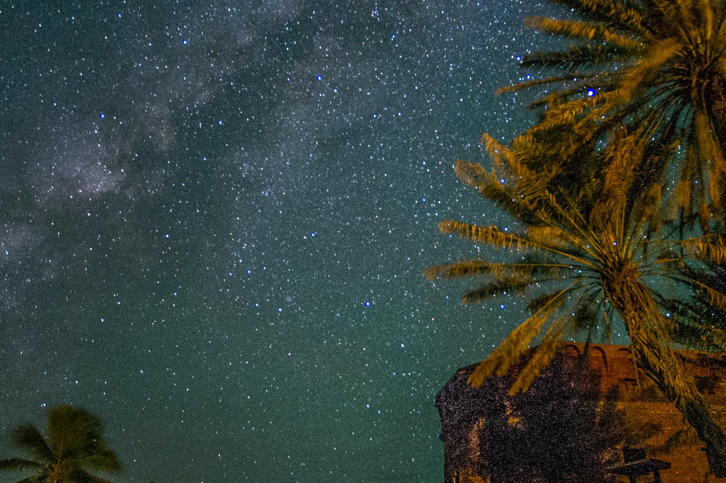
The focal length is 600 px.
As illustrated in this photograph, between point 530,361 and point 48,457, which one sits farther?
point 48,457

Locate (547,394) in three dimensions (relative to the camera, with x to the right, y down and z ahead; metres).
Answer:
(7.20, 5.80, 22.75)

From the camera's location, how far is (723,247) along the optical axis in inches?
480

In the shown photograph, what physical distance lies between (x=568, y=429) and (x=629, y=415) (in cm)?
249

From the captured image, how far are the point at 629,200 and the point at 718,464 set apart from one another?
5.54 m

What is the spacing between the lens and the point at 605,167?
12.1m

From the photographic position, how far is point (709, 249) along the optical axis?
40.1 ft

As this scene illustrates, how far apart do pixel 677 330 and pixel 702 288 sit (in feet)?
14.4

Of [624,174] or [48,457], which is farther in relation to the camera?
[48,457]

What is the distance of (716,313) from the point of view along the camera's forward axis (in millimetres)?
15540

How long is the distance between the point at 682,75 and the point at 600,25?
1.95 metres

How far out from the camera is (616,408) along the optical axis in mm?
21882

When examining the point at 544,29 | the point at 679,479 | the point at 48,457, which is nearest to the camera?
the point at 544,29

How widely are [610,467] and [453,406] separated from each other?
9.28 metres

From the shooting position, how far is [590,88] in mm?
11792

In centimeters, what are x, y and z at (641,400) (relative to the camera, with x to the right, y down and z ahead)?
(1068, 601, 2220)

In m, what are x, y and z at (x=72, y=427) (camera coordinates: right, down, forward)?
(-12.60, 8.09, 29.13)

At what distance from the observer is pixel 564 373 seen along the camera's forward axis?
74.7 feet

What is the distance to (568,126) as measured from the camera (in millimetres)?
12143

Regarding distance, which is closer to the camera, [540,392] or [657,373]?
[657,373]

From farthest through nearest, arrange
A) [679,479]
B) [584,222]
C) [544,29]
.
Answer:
[679,479] > [584,222] > [544,29]

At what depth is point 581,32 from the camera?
10676mm

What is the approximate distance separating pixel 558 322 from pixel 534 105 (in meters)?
5.01
